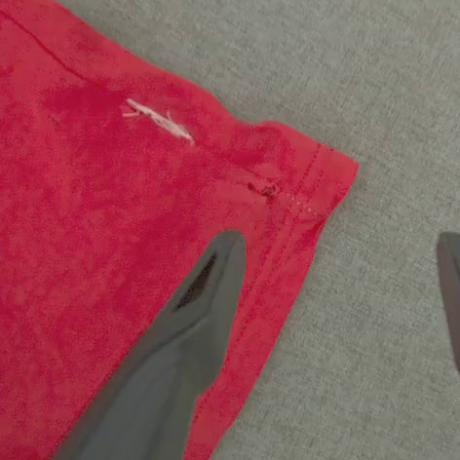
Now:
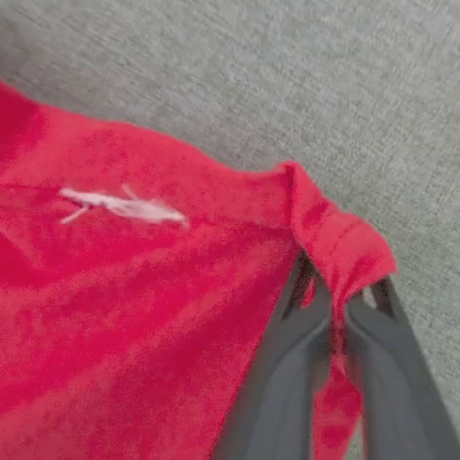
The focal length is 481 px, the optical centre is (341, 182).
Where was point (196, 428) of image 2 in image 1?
[180, 249]
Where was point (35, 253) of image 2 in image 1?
[69, 134]
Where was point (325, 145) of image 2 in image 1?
[263, 69]
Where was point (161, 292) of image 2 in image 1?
[154, 159]
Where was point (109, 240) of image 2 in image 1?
[119, 124]
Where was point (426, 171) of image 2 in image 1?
[332, 86]
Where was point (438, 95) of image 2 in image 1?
[338, 37]
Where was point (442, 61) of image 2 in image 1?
[341, 16]
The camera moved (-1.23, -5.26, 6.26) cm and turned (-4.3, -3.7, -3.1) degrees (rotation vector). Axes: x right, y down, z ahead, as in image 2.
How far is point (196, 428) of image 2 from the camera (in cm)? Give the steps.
Match in image 1: (180, 249)
Lens distortion: small
Without the rotation = (180, 249) rotated by (4.3, 3.7, 3.1) degrees = (213, 204)
Parallax in y = 204 - 428 = -224 px
Pixels from centre = 204 - 182 = 22 px
Depth = (focal length · move down - pixels from centre · move ahead) / parallax = (481 · (-5.26) - 22 · 6.26) / (-224) = (-2530.06 - 137.72) / (-224) = -2667.78 / (-224) = 11.9 cm
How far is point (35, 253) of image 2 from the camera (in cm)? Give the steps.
Match in image 1: (69, 134)
Lens distortion: small
Without the rotation = (69, 134) rotated by (4.3, 3.7, 3.1) degrees = (110, 86)
Parallax in y = 86 - 253 = -167 px
Pixels from centre = 86 - 182 = -96 px
Depth = (focal length · move down - pixels from centre · move ahead) / parallax = (481 · (-5.26) - (-96) · 6.26) / (-167) = (-2530.06 - (-600.96)) / (-167) = -1929.1 / (-167) = 11.6 cm
